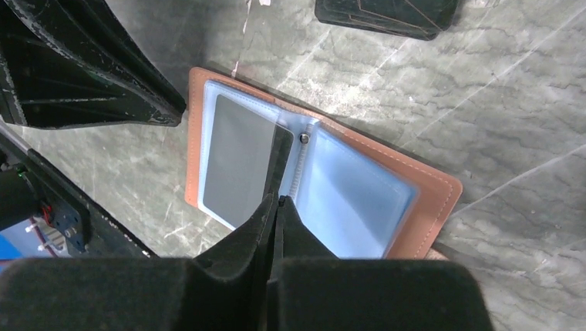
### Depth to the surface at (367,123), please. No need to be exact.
around 163 mm

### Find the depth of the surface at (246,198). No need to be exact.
around 208 mm

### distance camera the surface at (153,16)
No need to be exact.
around 210 mm

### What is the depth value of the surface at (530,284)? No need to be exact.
around 152 mm

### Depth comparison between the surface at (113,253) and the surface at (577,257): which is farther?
the surface at (113,253)

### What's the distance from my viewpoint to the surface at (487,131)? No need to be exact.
around 138 mm

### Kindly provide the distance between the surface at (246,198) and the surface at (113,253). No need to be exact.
around 253 mm

